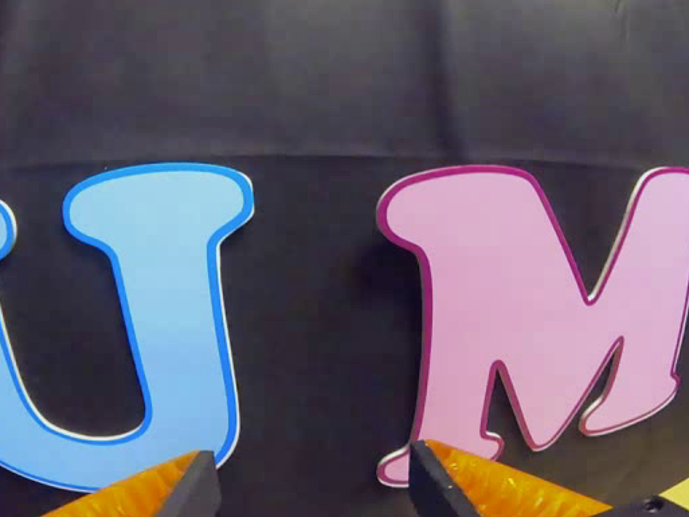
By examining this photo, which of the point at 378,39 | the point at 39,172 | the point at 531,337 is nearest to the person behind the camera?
the point at 39,172

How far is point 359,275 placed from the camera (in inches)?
11.67

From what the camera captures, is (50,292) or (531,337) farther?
(531,337)

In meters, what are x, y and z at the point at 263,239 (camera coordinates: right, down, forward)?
(-0.053, -0.014, 0.280)

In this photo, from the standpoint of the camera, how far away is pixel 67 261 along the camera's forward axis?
0.251m

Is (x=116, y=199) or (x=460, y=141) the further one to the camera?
(x=460, y=141)

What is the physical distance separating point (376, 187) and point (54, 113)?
0.240 meters

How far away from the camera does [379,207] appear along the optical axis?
0.290 metres

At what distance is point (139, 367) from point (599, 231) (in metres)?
0.387

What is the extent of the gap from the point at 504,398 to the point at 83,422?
0.344 m

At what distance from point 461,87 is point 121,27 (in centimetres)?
26.2

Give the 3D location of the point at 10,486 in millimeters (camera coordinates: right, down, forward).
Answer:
(-321, 263, 266)

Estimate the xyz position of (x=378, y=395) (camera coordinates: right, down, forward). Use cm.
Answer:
(2.7, 11.8, 31.2)

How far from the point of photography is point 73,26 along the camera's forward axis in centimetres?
23.0

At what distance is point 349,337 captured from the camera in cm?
30.1

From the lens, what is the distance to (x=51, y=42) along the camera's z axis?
0.227m

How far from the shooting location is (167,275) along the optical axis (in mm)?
264

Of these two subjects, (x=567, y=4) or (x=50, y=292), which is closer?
(x=50, y=292)

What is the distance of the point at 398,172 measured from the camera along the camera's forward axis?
11.55 inches

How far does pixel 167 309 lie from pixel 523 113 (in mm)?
316

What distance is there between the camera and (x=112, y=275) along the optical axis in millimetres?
259

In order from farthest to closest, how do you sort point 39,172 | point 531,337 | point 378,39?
point 531,337 > point 378,39 > point 39,172

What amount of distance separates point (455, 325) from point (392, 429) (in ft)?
0.353
